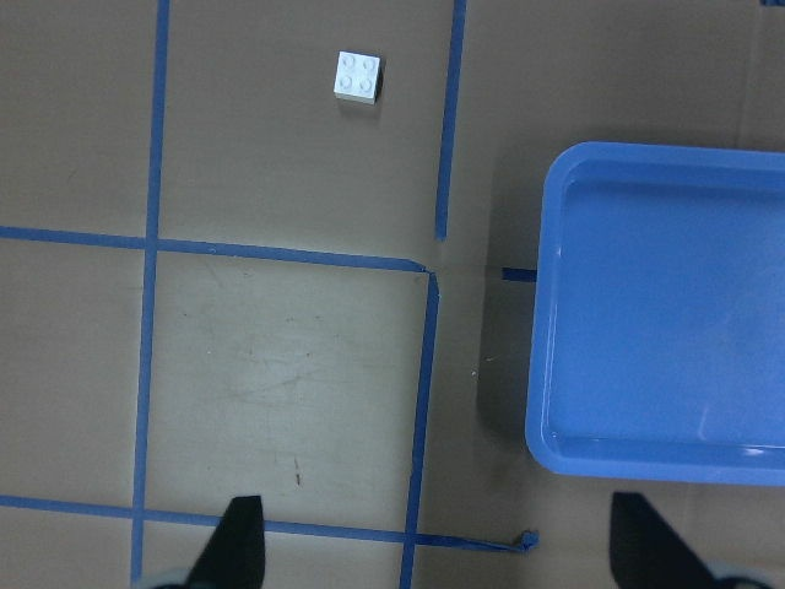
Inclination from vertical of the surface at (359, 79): 80 deg
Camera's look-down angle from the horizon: 84 deg
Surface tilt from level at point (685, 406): 0 deg
